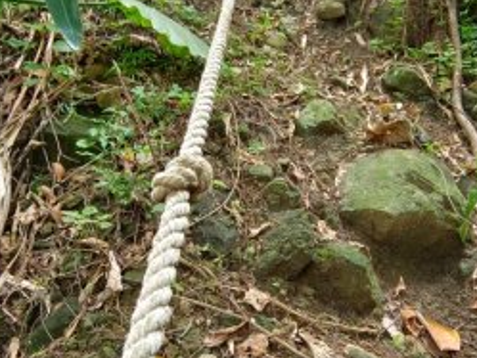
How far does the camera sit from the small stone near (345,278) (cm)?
The small stone near (345,278) sits about 143.7 cm away.

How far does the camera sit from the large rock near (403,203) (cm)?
The large rock near (403,203) sits about 160.8 cm away.

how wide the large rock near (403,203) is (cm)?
About 31.7 cm across.

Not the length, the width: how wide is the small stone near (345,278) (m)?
Maybe 0.179 m.

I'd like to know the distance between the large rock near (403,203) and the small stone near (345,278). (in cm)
It comes to 27.9 cm.

